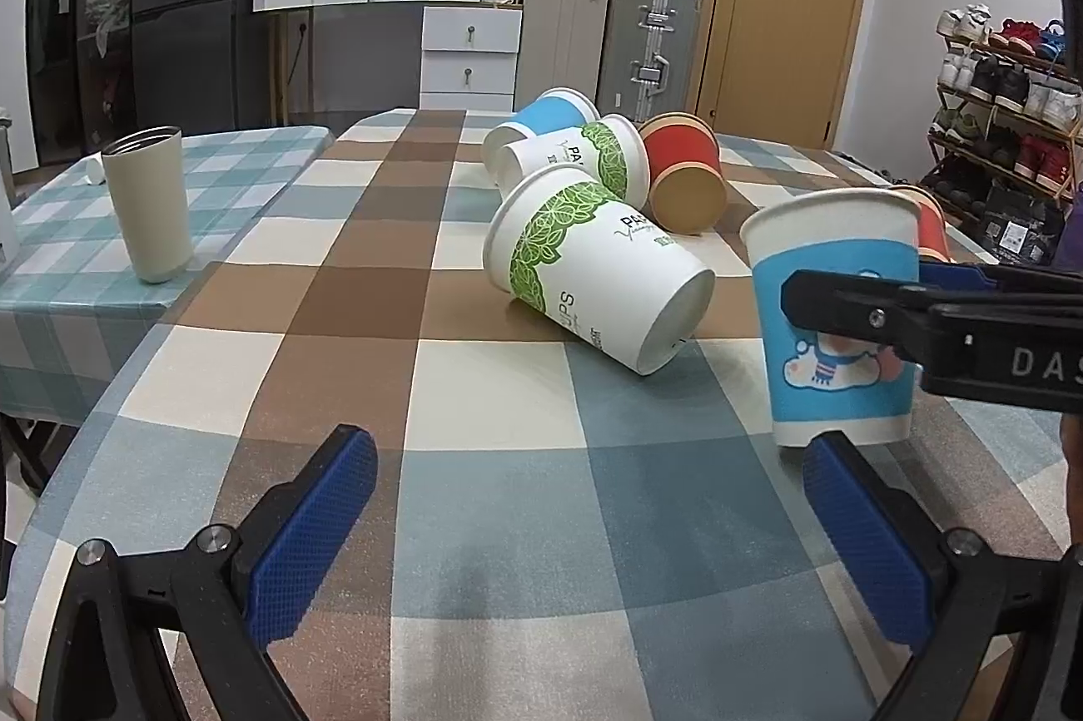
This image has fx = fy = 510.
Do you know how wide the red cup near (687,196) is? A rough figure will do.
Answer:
5 cm
